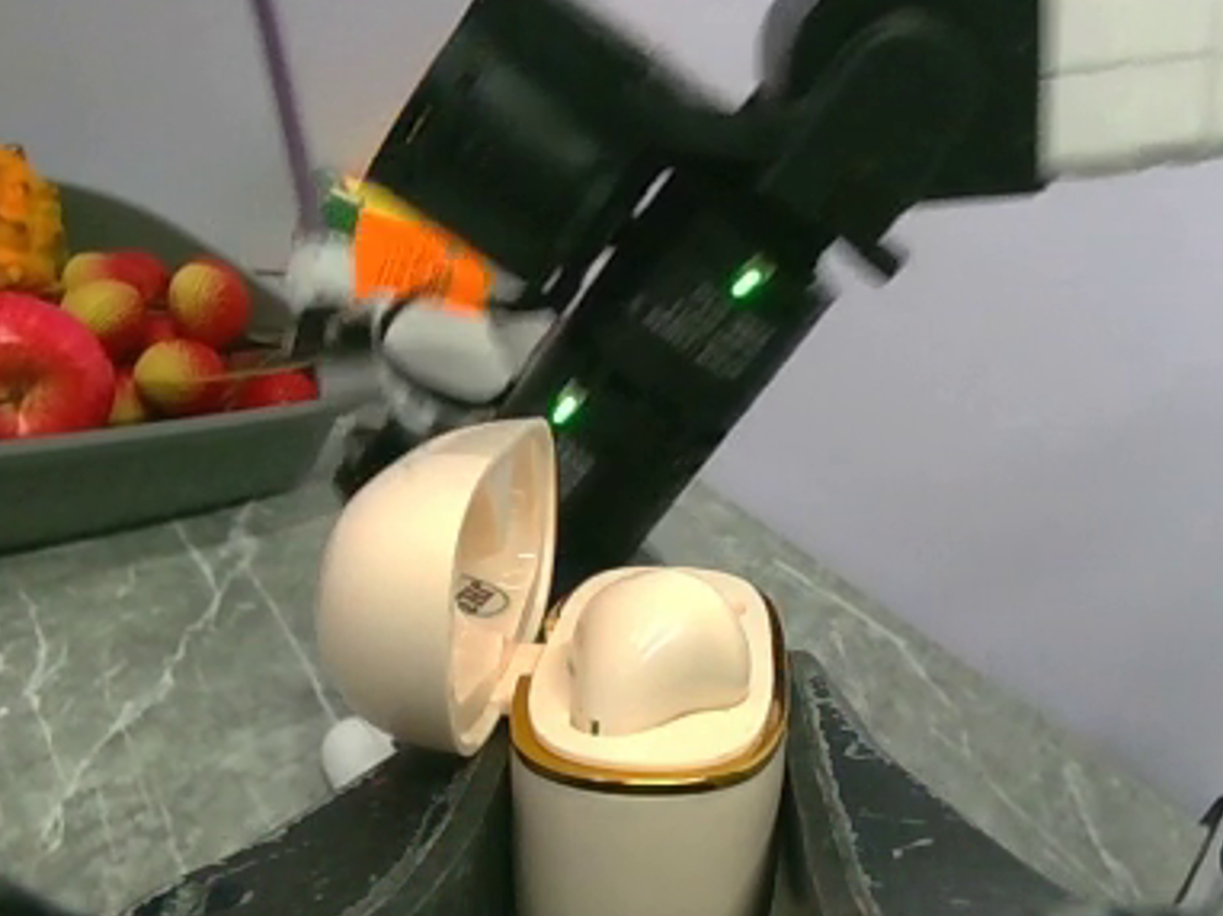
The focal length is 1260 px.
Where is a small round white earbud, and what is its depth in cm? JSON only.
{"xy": [657, 645], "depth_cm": 9.8}
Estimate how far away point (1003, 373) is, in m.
0.809
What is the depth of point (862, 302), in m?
0.850
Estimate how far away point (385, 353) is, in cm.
38.9
